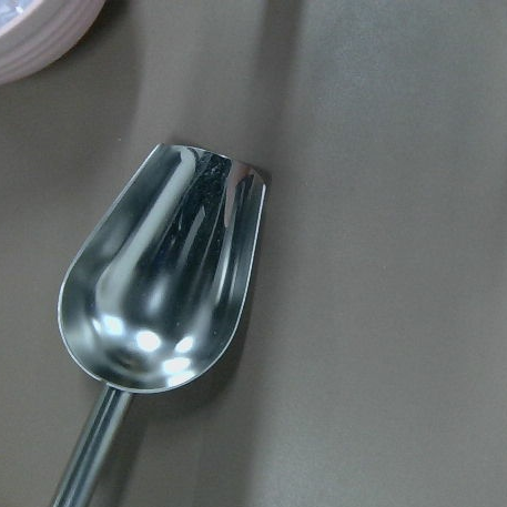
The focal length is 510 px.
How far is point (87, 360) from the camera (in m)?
0.27
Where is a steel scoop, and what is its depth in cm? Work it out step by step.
Pixel: (155, 285)
Opposite edges: (61, 292), (192, 379)
Span in pixels = sqrt((192 - 61)**2 + (379 - 292)**2) = 157 px
True span ~ 8.5 cm
Depth = focal length * true span / span in pixels = 510 * 8.5 / 157 = 27.6 cm
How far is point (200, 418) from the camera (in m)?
0.31
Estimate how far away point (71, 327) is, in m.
0.27
